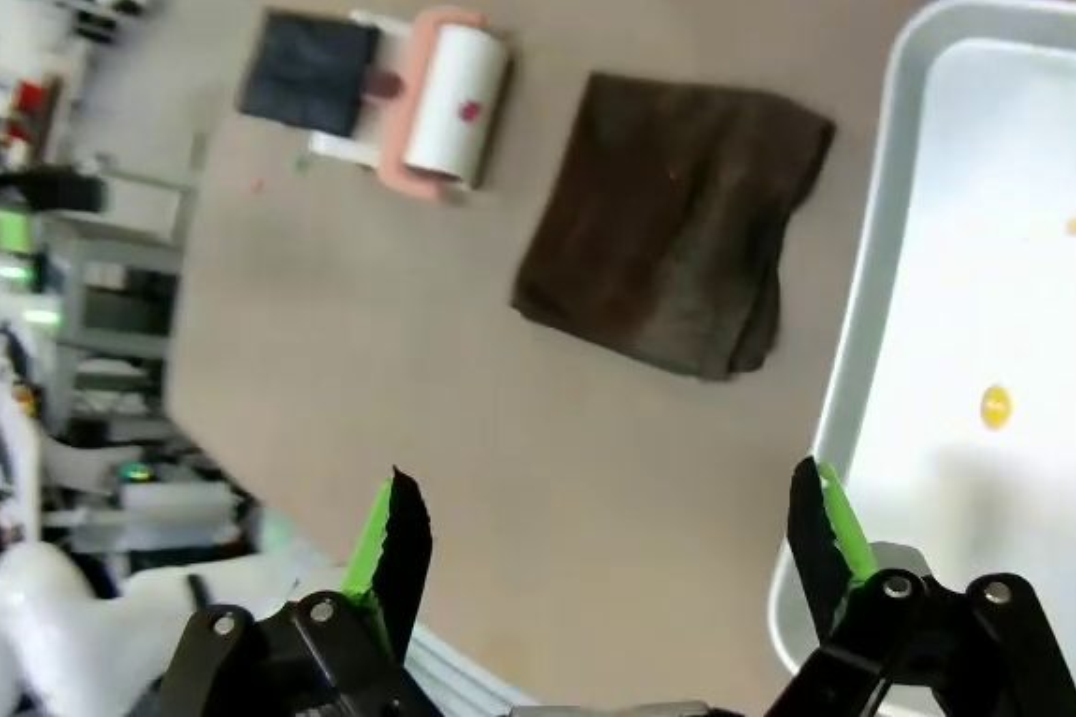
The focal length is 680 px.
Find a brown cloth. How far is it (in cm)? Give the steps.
Pixel: (657, 244)
Opposite edges: (630, 355), (719, 89)
Span in pixels = sqrt((719 - 630)**2 + (355 - 89)**2) = 280 px
Real span ~ 16.0 cm
Distance from the camera = focal length * real span / span in pixels = 680 * 16.0 / 280 = 38.9 cm
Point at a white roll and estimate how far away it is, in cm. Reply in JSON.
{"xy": [465, 72], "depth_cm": 44.7}
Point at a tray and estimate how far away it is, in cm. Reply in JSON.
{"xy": [1018, 268], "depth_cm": 28.2}
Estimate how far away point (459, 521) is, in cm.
45.5
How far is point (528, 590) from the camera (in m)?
0.415
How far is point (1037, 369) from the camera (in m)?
0.270
